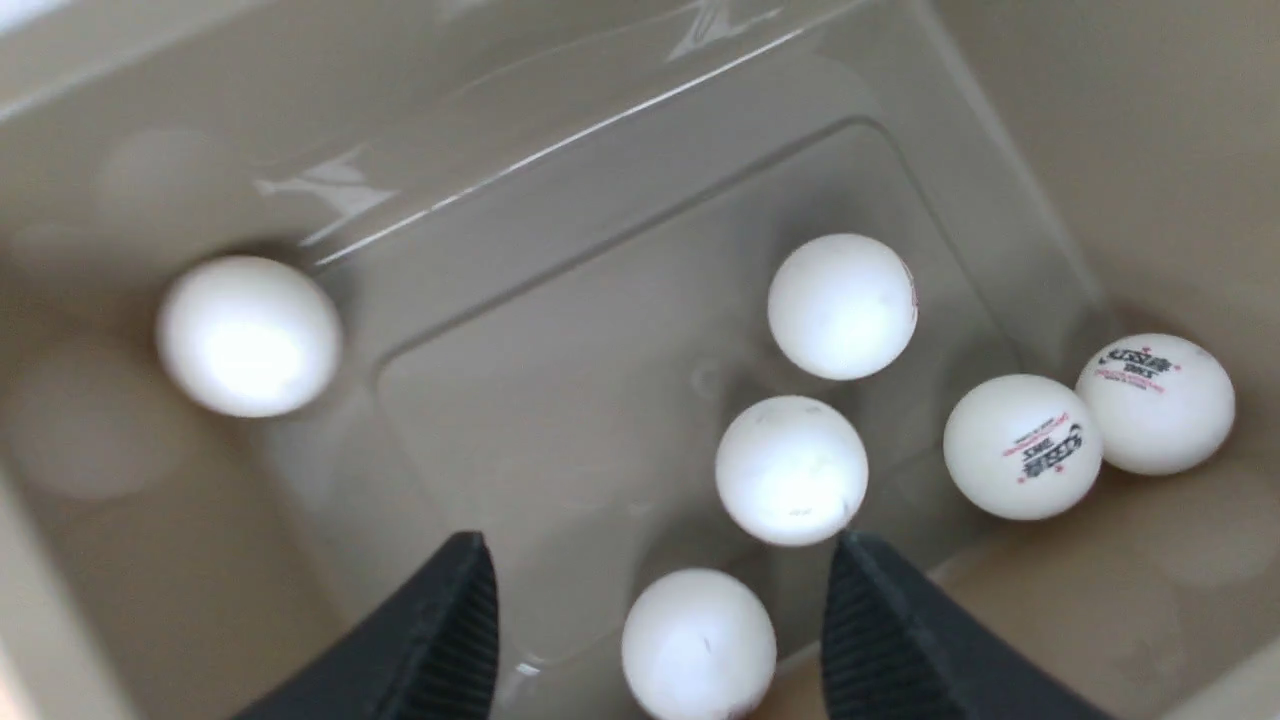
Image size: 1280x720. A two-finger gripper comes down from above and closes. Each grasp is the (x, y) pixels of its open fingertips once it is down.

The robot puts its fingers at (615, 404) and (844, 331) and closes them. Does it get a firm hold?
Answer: No

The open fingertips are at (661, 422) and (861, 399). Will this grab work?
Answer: No

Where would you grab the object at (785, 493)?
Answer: [[672, 489], [872, 456]]

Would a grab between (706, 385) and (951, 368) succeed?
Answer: No

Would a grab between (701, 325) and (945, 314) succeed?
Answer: Yes

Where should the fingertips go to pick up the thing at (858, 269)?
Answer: [[772, 223], [877, 409]]

